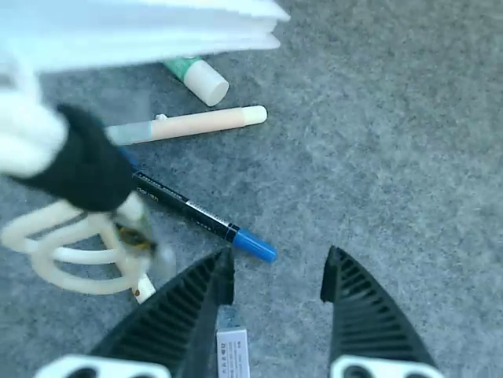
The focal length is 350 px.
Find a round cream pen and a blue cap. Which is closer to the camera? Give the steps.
Round cream pen: pixel (192, 125), depth: about 23.2 cm
Blue cap: pixel (255, 246), depth: about 20.6 cm
Depths: 20.6 < 23.2
Closer to the camera: blue cap
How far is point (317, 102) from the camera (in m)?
0.248
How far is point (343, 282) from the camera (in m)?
0.107
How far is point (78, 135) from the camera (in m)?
0.107
